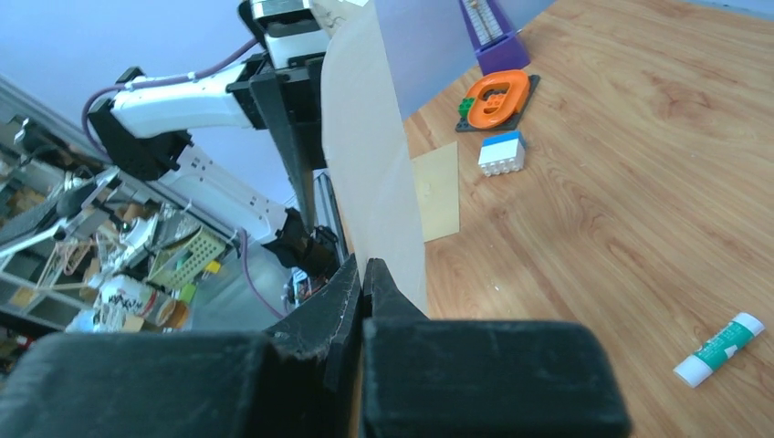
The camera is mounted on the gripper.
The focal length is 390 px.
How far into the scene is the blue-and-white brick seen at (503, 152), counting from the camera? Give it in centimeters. Around 62.5 cm.
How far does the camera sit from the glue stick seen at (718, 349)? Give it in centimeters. Around 34.6 cm.
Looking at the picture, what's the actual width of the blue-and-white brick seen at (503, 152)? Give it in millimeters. Close to 71 mm.
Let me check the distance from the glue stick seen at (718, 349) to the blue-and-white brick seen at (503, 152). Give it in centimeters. That's roughly 37.1 cm.
